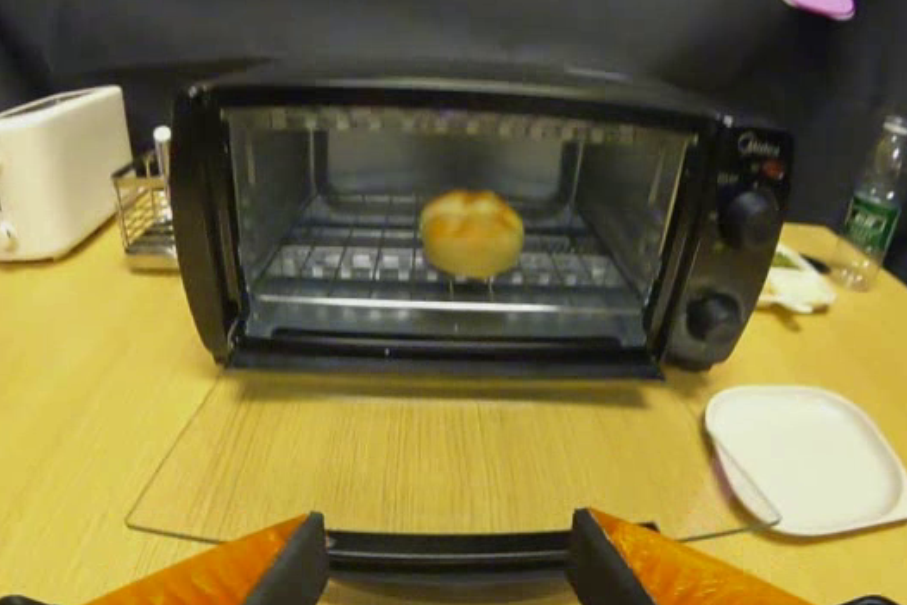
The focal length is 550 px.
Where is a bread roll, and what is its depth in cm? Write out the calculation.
Pixel: (473, 231)
Edges: (419, 236), (523, 236)
Size in the image = 523 - 419 = 104 px
True size ≈ 6.4 cm
Distance = focal length × true size / size in the image = 550 × 6.4 / 104 = 33.8 cm
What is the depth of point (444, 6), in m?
0.563
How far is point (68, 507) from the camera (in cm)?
20.4
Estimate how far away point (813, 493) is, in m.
0.243
